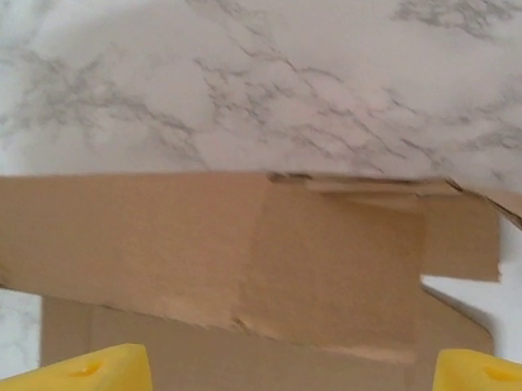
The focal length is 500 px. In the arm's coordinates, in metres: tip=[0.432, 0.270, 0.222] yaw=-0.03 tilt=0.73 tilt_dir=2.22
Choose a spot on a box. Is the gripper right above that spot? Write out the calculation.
Box: at (271, 295)
Spot straight below the gripper: (374, 332)
Gap right in the image ≈ -0.027 m
Gap up in the image ≈ 0.008 m
Image right, in the arm's axes = (cos(yaw), sin(yaw)) = (cos(-0.03), sin(-0.03)) = (1.000, -0.030)
Image up, in the arm's axes = (-sin(yaw), cos(yaw)) = (0.030, 1.000)
Move = gap right × image right + gap up × image up = -0.027 × (1.000, -0.030) + 0.008 × (0.030, 1.000) = (-0.027, 0.009) m
Goal = tip + move = (0.432, 0.270) + (-0.027, 0.009) = (0.405, 0.279) m
Distance to move = √((-0.027)² + 0.009²) = 0.028 m
Lined up (within 0.02 m)? 0.028 ≥ 0.02, so no
